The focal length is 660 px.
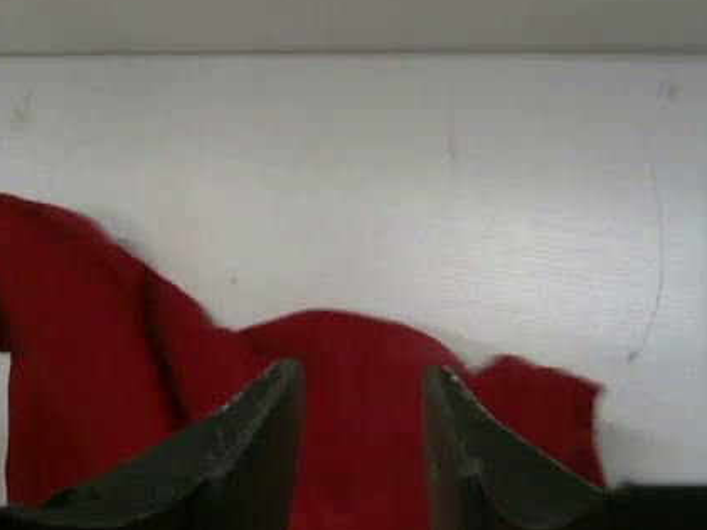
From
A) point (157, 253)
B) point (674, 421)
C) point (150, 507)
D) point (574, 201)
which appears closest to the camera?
point (150, 507)

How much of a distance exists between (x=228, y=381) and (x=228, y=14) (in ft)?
0.786

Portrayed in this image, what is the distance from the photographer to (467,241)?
16.04 inches

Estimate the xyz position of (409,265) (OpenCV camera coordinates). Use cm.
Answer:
(3.6, 0.0, 41.9)

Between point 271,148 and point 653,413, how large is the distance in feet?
0.994

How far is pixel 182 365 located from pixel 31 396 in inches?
4.65

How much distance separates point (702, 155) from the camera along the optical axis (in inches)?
14.33

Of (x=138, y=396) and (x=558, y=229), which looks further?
(x=138, y=396)

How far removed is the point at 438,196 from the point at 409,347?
9.8 cm

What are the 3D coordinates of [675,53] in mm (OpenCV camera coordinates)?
(189, -124, 383)

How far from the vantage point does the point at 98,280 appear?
46.6cm

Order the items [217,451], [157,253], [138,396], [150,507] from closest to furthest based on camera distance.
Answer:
[150,507], [217,451], [138,396], [157,253]

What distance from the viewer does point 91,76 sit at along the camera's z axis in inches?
21.82

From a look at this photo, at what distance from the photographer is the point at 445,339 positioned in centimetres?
40.1

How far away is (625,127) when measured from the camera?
15.10 inches

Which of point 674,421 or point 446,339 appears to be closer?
point 674,421

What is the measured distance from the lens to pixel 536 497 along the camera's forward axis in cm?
7.4

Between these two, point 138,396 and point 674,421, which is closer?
point 674,421

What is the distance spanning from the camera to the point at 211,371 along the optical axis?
436 mm

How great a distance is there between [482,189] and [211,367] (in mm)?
210

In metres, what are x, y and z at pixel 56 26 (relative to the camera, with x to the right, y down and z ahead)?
(-0.219, -0.176, 0.507)

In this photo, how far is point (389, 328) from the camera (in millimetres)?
413

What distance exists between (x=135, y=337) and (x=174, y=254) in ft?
0.230
